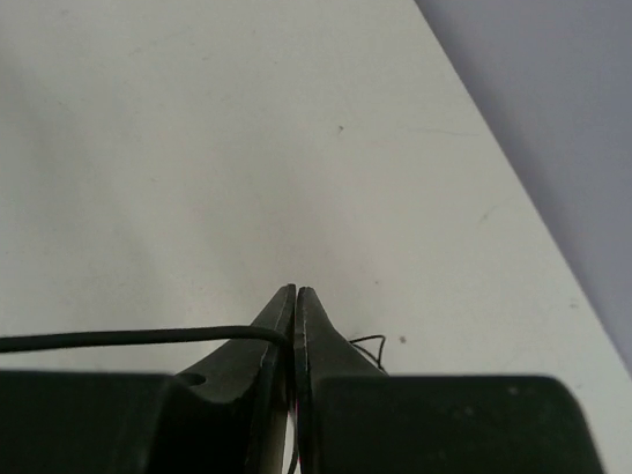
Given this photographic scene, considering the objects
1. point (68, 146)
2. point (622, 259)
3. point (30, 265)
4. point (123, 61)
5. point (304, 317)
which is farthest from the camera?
point (622, 259)

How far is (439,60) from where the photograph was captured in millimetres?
493

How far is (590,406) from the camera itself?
16.72 inches

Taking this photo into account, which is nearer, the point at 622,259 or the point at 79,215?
the point at 79,215

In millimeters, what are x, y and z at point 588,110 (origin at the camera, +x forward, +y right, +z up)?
(409, 247, 115)

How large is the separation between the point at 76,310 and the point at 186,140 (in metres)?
0.163

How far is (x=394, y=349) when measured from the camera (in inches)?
15.25

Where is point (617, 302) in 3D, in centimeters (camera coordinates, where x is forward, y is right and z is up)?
(45.7, 30.9, -6.7)

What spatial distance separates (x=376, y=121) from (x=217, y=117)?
0.153 metres

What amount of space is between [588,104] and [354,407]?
46.4cm

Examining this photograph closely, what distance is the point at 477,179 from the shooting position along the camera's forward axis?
18.19 inches

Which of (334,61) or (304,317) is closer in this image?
(304,317)

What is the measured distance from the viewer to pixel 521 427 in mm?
33

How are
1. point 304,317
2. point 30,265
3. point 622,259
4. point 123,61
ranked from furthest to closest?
point 622,259, point 123,61, point 30,265, point 304,317

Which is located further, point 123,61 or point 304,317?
point 123,61

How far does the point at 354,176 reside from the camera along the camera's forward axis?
16.71 inches

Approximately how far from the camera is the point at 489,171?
0.469 m

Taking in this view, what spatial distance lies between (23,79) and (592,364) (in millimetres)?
575

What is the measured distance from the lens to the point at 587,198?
0.443 meters

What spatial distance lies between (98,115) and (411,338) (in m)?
0.326

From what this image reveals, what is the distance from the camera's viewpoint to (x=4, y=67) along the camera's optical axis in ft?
1.201

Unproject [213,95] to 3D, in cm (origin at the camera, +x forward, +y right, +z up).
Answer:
(40.9, -9.3, 12.7)

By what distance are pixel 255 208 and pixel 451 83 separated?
26.0 cm
